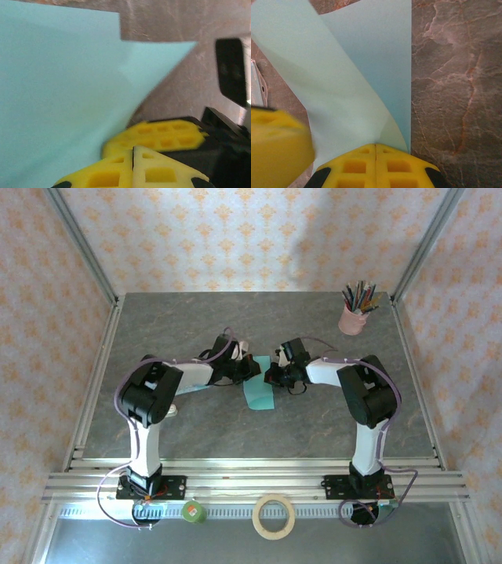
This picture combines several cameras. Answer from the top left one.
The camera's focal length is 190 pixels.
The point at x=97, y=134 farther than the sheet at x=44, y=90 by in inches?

~1.2 in

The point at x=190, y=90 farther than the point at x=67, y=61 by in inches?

~5.2 in

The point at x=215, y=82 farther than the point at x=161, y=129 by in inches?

~6.8 in

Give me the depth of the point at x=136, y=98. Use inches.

~5.8 in

